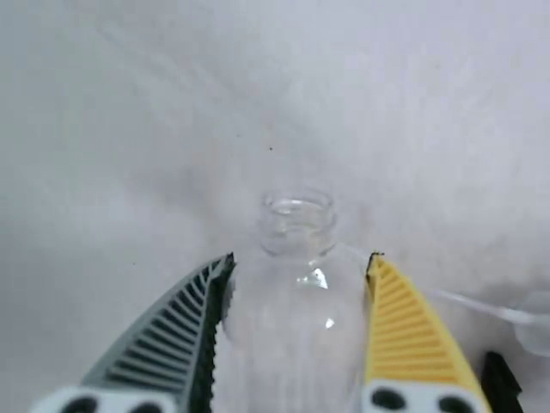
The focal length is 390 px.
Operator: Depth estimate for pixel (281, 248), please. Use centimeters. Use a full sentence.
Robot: In this image, the depth of pixel (281, 248) is roughly 13.6 cm.
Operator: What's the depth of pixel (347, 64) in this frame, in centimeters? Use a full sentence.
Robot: In this image, the depth of pixel (347, 64) is roughly 13.4 cm.
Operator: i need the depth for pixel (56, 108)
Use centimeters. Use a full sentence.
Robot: Pixel (56, 108) lies at roughly 13.6 cm from the camera.
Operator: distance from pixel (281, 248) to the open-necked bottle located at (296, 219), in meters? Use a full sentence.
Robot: A string stretched from pixel (281, 248) to the open-necked bottle located at (296, 219) would measure 0.012 m.
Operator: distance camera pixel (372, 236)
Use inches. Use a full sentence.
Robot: Measured from the camera, pixel (372, 236) is 5.7 in away.
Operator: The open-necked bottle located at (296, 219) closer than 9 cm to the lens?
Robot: No
